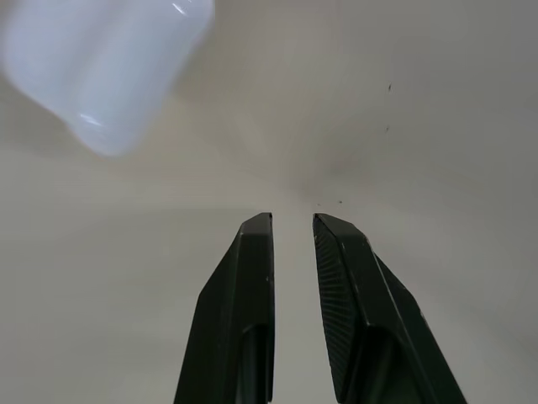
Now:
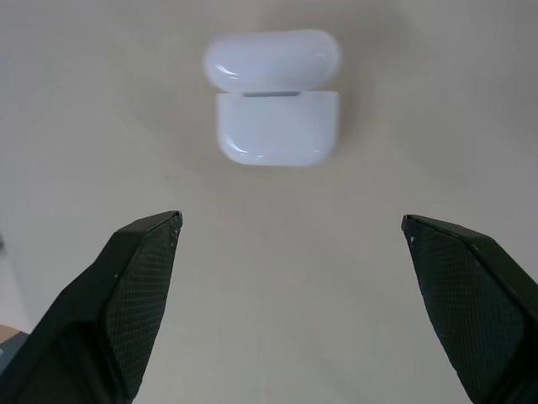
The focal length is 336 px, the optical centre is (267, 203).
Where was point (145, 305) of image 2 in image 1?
on the gripper
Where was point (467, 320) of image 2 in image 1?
on the gripper
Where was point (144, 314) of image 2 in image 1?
on the gripper
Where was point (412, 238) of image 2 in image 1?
on the gripper
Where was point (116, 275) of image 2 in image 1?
on the gripper
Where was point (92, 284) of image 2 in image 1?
on the gripper
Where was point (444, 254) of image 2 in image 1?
on the gripper
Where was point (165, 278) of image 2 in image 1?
on the gripper
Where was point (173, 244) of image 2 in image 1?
on the gripper
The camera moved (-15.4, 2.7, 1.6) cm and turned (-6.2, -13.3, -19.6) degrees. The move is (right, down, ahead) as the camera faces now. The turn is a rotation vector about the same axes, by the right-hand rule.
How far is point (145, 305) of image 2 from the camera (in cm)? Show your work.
Same point in image 1: it moves with the camera, so can't triangulate
Depth ~ 7.3 cm
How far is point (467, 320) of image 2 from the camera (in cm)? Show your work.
Same point in image 1: it moves with the camera, so can't triangulate
Depth ~ 7.0 cm
